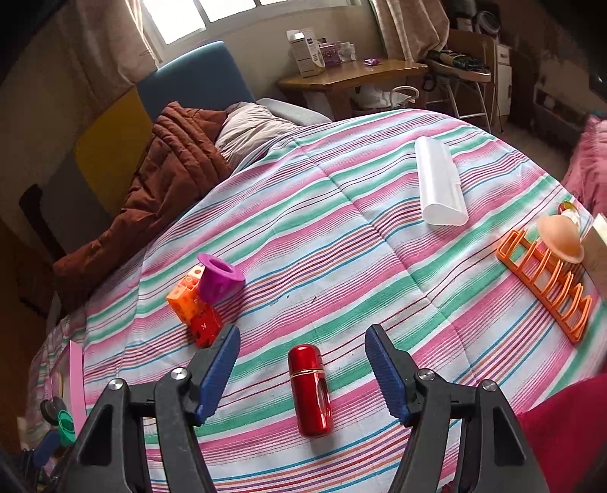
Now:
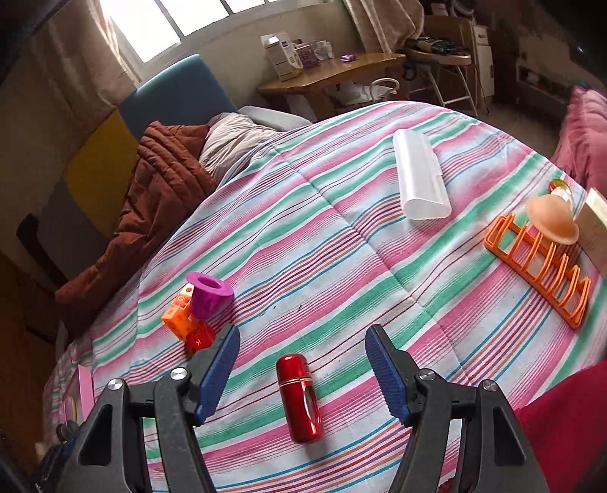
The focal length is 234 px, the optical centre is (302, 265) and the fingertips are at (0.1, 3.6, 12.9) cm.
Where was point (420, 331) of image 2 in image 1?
[435, 330]
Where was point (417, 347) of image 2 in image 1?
[432, 346]
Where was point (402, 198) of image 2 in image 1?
[422, 202]
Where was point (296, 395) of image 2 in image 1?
[307, 387]
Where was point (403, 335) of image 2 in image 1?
[417, 334]
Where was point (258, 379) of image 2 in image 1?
[265, 368]
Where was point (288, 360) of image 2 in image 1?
[301, 350]
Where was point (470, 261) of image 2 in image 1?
[483, 269]
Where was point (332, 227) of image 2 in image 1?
[350, 223]
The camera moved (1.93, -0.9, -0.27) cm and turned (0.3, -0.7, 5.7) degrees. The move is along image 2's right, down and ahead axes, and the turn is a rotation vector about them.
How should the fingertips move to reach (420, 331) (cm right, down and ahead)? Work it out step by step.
Match in image 1: (435, 330)
Lens distortion: too large to triangulate
Estimated depth ≈ 15.8 cm
Right of the camera ≈ 9.1 cm
Down from the camera ≈ 5.1 cm
Offset = (right, down, depth) - fingertips = (9.1, 5.1, 15.8) - (0.1, 3.6, 12.9) = (9.0, 1.5, 2.9) cm
Would closing now pinch that exact spot? no
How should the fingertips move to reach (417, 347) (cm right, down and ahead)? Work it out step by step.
Match in image 1: (432, 346)
Lens distortion: too large to triangulate
Estimated depth ≈ 15.2 cm
Right of the camera ≈ 8.7 cm
Down from the camera ≈ 6.2 cm
Offset = (right, down, depth) - fingertips = (8.7, 6.2, 15.2) - (0.1, 3.6, 12.9) = (8.6, 2.6, 2.3) cm
Would closing now pinch that exact spot? no
